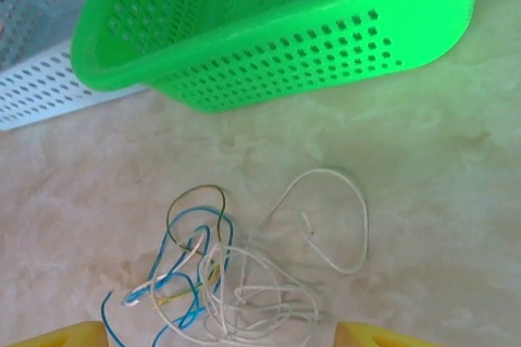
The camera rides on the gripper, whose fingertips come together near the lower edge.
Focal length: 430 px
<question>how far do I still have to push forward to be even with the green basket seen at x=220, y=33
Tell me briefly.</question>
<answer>Around 14.3 cm to go.</answer>
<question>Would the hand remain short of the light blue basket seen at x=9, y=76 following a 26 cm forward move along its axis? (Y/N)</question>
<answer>Y</answer>
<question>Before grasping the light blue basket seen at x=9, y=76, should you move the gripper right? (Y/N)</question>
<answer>N</answer>
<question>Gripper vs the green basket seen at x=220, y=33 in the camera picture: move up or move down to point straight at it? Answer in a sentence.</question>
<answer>It's up.</answer>
